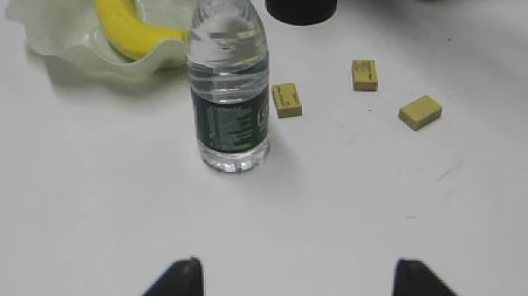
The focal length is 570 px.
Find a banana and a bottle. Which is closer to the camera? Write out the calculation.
Banana: at (134, 38), depth ≈ 52.3 cm
Bottle: at (227, 59), depth ≈ 37.1 cm
Compare the depths: 37.1 < 52.3
Closer: bottle
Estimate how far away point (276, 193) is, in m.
0.444
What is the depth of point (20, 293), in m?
0.382
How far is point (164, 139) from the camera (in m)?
0.481
